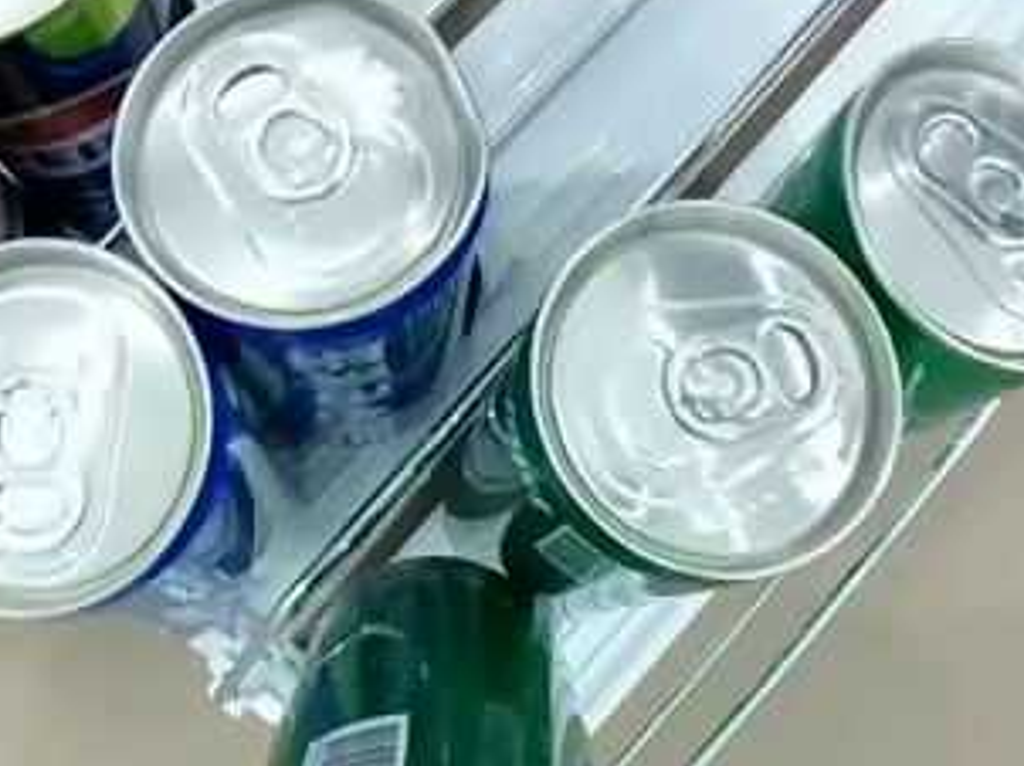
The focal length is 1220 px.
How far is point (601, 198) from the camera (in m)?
0.298
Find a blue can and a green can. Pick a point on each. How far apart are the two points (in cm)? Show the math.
Blue can: at (303, 140), depth ≈ 16.3 cm
Green can: at (971, 191), depth ≈ 16.3 cm
Difference in the image plane ≈ 9.8 cm
Depth difference = 16.3 − 16.3 = 0.0 cm
Straight-line distance = √(difference in the image plane² + depth difference²) = √(9.8² + 0.0²) = 9.8 cm
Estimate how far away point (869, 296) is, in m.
0.168
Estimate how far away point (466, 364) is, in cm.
29.5
